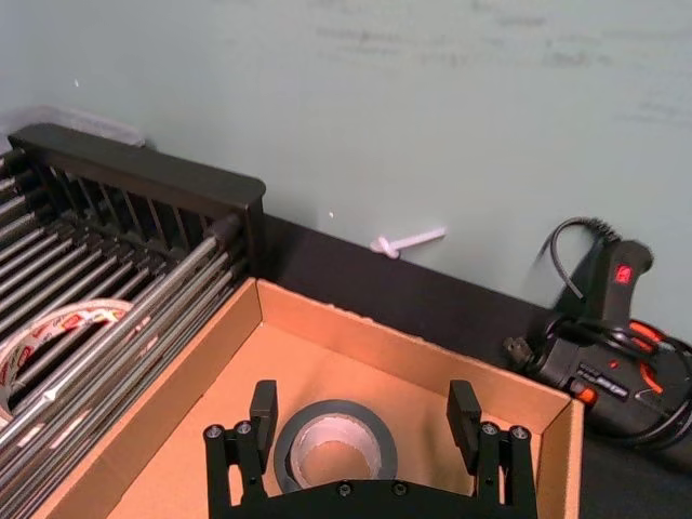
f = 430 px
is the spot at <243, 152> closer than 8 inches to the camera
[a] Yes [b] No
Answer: [b] No
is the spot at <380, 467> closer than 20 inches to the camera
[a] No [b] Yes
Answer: [b] Yes
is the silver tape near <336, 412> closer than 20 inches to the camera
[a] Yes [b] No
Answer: [a] Yes
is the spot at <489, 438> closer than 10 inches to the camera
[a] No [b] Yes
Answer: [b] Yes
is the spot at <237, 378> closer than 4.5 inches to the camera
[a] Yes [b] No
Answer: [b] No
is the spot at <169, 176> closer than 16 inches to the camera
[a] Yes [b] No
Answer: [a] Yes
